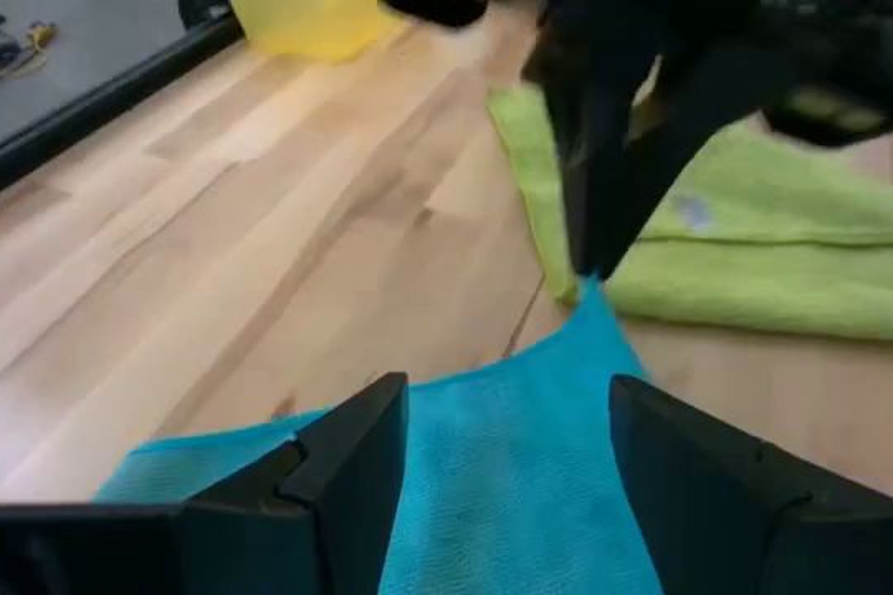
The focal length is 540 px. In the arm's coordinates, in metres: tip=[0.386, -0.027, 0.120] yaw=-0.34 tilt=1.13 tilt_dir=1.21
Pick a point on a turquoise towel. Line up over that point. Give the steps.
Turquoise towel: at (506, 480)
Where the gripper would land: (481, 579)
Error right in the picture ≈ 0.010 m
Error up in the picture ≈ 0.037 m
Picture right, in the arm's axes = (cos(yaw), sin(yaw)) = (cos(-0.34), sin(-0.34)) = (0.943, -0.333)
Picture up, in the arm's axes = (-sin(yaw), cos(yaw)) = (0.333, 0.943)
Move = error right × picture right + error up × picture up = 0.010 × (0.943, -0.333) + 0.037 × (0.333, 0.943) = (0.022, 0.032) m
Goal = tip + move = (0.386, -0.027) + (0.022, 0.032) = (0.408, 0.005) m
Length of the move = √(0.022² + 0.032²) = 0.039 m
Lined up to begin with (within 0.02 m)? 0.039 ≥ 0.02, so no
